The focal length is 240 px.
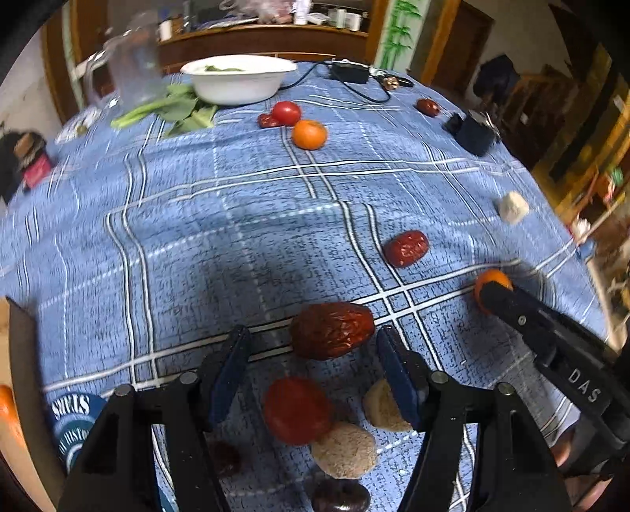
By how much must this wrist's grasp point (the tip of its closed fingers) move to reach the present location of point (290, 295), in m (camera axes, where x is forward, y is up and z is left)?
(0.006, 0.018, 0.013)

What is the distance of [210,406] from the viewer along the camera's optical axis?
6.0cm

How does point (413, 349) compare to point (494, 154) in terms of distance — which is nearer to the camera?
point (413, 349)

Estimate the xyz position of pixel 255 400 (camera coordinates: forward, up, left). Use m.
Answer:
(0.105, -0.068, 0.029)

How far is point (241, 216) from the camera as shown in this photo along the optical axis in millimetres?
138

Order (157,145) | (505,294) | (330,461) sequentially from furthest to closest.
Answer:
1. (157,145)
2. (505,294)
3. (330,461)

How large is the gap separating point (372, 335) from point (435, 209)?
129 mm

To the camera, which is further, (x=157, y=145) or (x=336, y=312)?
(x=157, y=145)

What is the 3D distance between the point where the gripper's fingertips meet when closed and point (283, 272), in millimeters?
38

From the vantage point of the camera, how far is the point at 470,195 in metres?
0.21

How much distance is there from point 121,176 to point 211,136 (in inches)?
3.87

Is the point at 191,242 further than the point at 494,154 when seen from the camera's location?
No

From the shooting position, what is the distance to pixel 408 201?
18.7 centimetres

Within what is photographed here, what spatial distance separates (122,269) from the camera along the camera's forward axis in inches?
5.03

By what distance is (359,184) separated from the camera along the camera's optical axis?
18.7cm

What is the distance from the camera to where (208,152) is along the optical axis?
19.0 cm

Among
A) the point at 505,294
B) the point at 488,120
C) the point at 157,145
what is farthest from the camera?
the point at 488,120

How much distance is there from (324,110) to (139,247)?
25.4 centimetres

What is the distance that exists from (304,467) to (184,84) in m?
0.45

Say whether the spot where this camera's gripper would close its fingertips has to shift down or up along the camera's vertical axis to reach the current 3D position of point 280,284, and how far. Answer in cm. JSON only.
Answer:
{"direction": "up", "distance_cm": 2.3}

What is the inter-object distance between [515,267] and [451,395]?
0.600 ft

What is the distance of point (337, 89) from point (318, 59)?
1.716 feet

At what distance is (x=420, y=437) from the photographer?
0.329 feet

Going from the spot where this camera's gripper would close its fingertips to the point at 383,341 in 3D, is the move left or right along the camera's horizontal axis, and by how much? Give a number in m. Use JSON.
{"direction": "right", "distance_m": 0.032}

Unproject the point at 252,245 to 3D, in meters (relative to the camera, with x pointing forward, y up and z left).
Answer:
(0.148, 0.013, 0.038)

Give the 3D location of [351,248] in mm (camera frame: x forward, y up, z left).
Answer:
(158, 11, -24)

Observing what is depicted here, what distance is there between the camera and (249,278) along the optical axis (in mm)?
139
